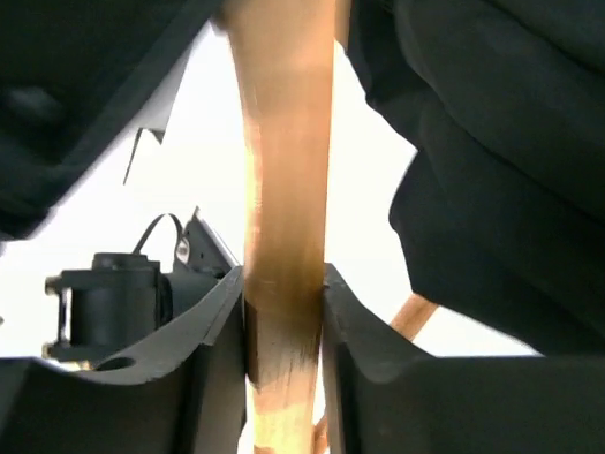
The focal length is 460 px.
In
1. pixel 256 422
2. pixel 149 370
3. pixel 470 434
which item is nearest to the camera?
pixel 470 434

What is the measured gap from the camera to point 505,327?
19.4 centimetres

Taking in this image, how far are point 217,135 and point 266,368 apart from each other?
0.383 m

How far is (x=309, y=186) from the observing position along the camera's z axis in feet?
0.348

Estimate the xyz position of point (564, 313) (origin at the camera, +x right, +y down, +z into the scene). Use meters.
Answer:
(0.102, 0.034, 0.178)

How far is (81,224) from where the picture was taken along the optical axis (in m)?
0.660

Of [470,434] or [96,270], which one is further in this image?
[96,270]

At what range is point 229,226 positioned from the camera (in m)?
0.443

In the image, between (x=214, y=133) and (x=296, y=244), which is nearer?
(x=296, y=244)

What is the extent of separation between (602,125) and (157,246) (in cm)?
49.6

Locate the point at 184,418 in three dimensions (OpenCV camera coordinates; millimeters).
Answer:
(-17, 27, 65)

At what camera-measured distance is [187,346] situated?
0.083 metres

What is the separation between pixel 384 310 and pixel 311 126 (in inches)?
8.33

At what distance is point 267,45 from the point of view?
0.090m

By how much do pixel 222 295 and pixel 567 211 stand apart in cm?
13.7

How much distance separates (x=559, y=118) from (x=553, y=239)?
46 mm

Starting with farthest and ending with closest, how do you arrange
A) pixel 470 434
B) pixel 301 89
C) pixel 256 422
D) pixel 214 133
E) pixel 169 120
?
pixel 169 120, pixel 214 133, pixel 256 422, pixel 301 89, pixel 470 434

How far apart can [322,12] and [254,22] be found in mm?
14

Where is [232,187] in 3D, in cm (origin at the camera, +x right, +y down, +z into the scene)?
(-6.8, -3.9, 44.3)

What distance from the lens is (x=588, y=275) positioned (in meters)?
0.170

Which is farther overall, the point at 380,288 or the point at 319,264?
the point at 380,288

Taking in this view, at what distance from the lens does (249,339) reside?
0.121 metres

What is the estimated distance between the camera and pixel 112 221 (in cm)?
68.3
